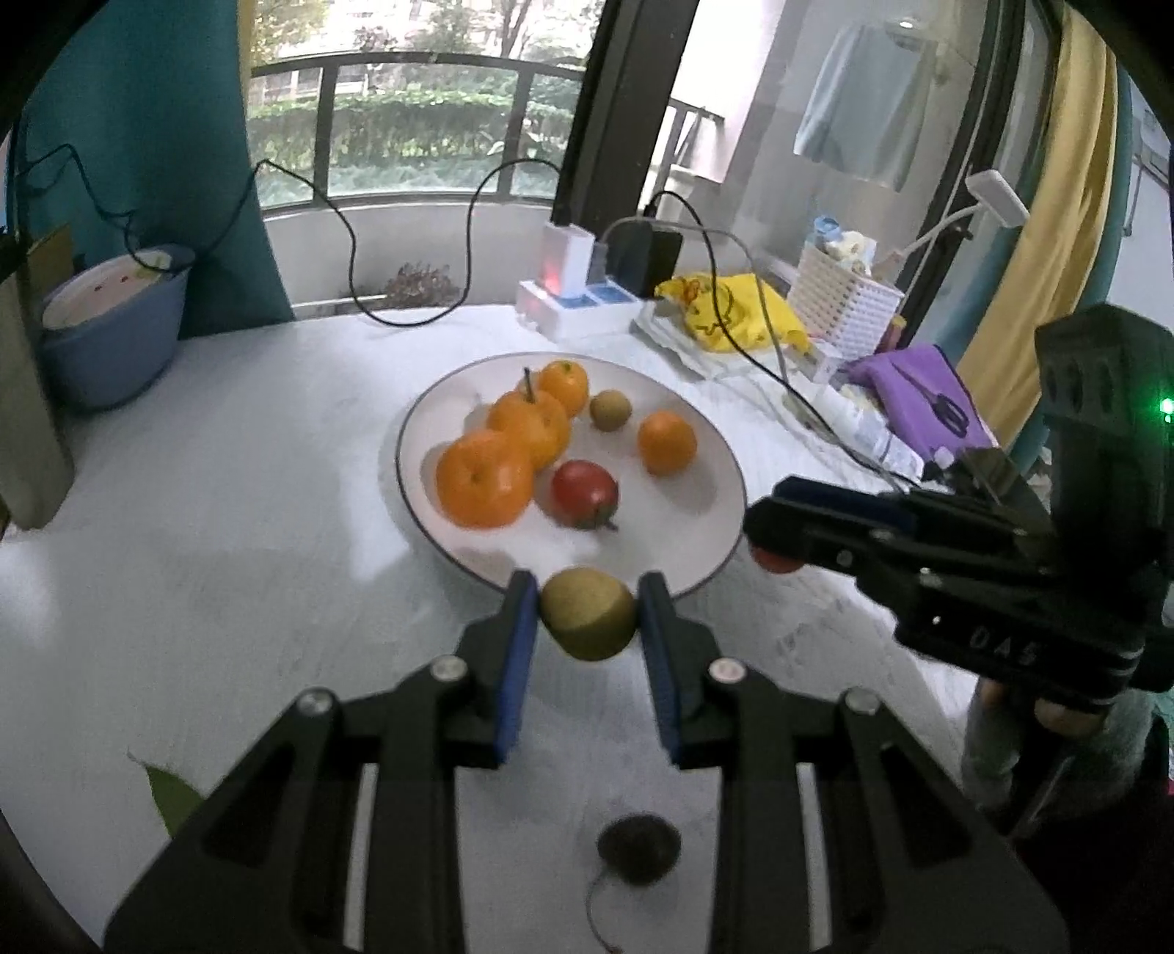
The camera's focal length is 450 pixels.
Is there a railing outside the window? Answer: Yes, there is.
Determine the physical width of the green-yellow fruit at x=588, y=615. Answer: ~0.9 in
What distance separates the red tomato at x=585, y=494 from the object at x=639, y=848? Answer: ~5.8 in
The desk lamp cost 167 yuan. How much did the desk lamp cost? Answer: The desk lamp cost 167 yuan.
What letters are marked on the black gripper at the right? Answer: DAS
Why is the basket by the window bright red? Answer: It isn't red; it's white.
